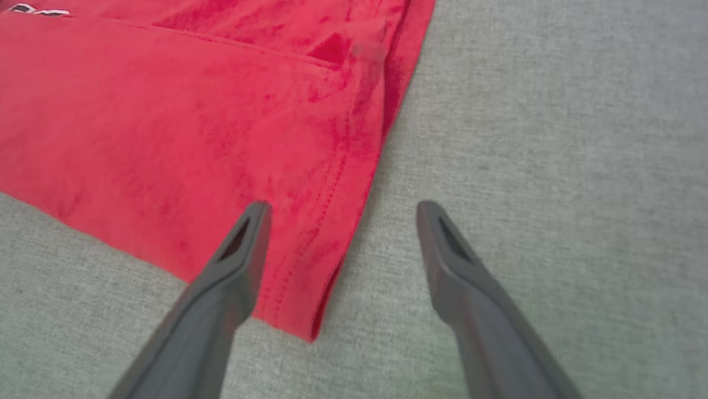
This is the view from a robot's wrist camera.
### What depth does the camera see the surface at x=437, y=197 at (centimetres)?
14.2

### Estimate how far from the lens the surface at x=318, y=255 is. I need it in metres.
0.134

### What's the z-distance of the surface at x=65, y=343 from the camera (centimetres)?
14.1

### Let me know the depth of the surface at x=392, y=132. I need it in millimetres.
156

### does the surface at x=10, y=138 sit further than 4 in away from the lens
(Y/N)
Y

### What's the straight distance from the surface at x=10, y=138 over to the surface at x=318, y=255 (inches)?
6.8

